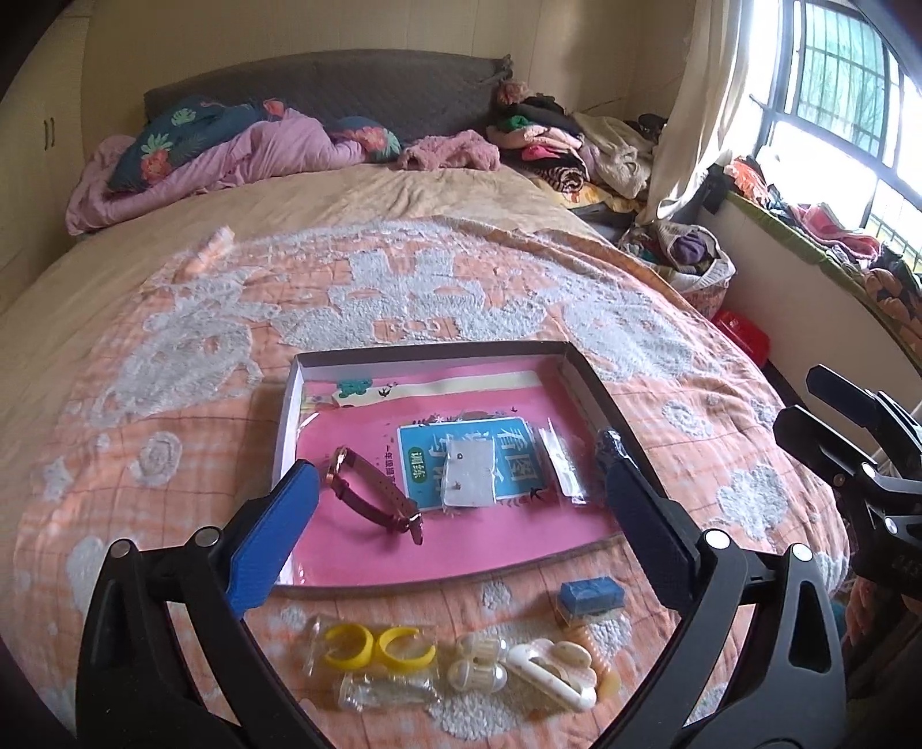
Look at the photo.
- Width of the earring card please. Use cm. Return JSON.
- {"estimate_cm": 4.2}
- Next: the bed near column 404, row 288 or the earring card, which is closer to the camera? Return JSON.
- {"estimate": "earring card"}
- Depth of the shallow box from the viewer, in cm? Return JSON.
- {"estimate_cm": 37.3}
